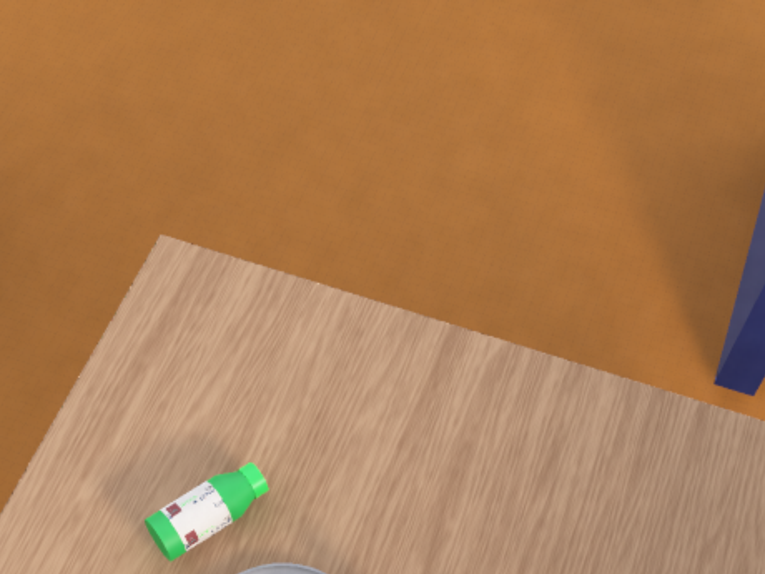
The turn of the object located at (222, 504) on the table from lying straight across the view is 37 deg.
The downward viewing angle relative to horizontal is 54 deg.
